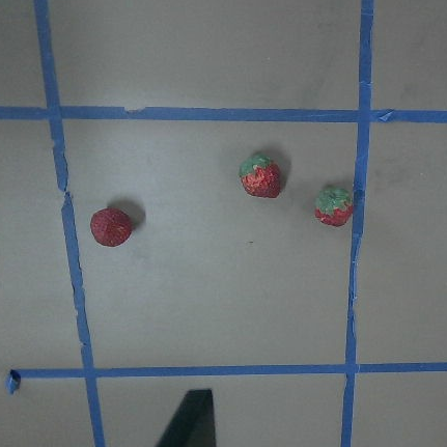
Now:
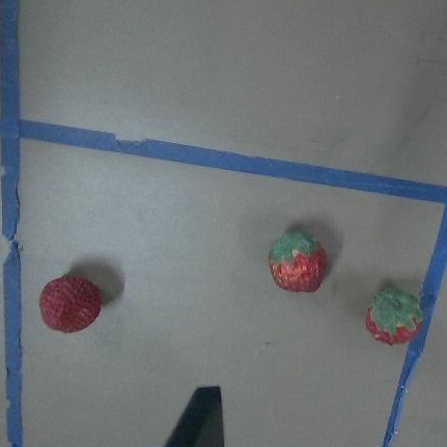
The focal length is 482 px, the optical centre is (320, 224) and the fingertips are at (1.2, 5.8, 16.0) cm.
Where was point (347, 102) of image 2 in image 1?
[276, 61]
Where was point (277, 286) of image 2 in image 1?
[248, 195]
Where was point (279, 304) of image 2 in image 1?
[255, 212]
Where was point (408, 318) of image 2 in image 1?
[340, 202]
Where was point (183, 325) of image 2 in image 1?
[189, 236]
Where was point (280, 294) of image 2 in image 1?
[254, 204]
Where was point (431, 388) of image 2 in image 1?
[375, 260]
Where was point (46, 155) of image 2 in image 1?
[80, 128]
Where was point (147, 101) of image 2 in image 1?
[142, 80]
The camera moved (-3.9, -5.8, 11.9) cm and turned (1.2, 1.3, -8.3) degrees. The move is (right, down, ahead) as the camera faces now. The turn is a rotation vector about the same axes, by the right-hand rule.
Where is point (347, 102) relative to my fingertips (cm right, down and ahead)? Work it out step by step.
Same point in image 1: (276, 61)
Lens distortion: small
With the camera's turn undone = (276, 61) rotated by (-1.2, -1.3, 8.3) degrees = (288, 66)
Shift in x = 288 − 347 = -59 px
Pixels from centre = 288 − 320 = -32 px
Depth = (focal length × move right − pixels from centre × move ahead) ÷ shift = (482 × (-3.9) − (-32) × 11.9) ÷ (-59) = (-1879.8 − (-380.8)) ÷ (-59) = -1499 ÷ (-59) = 25.4 cm
Right of the camera = (x − centre x) × depth ÷ focal length = (347 − 320) × 25.4 ÷ 482 = 1.4 cm
Down from the camera = (y − centre y) × depth ÷ focal length = (102 − 224) × 25.4 ÷ 482 = -6.4 cm
From the fingertips = (right, down, depth) − fingertips = (1.4, -6.4, 25.4) − (1.2, 5.8, 16.0) = (0.2, -12.2, 9.4) cm
Between the fingers? no
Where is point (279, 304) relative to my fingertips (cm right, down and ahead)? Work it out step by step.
Same point in image 1: (255, 212)
Lens distortion: small
With the camera's turn undone = (255, 212) rotated by (-1.2, -1.3, 8.3) degrees = (246, 212)
Shift in y = 212 − 304 = -92 px
Pixels from centre = 212 − 224 = -12 px
Depth = (focal length × move down − pixels from centre × move ahead) ÷ shift = (482 × (-5.8) − (-12) × 11.9) ÷ (-92) = (-2795.6 − (-142.8)) ÷ (-92) = -2652.8 ÷ (-92) = 28.8 cm
Right of the camera = (x − centre x) × depth ÷ focal length = (279 − 320) × 28.8 ÷ 482 = -2.4 cm
Down from the camera = (y − centre y) × depth ÷ focal length = (304 − 224) × 28.8 ÷ 482 = 4.8 cm
From the fingertips = (right, down, depth) − fingertips = (-2.4, 4.8, 28.8) − (1.2, 5.8, 16.0) = (-3.6, -1.0, 12.8) cm
Between the fingers? no
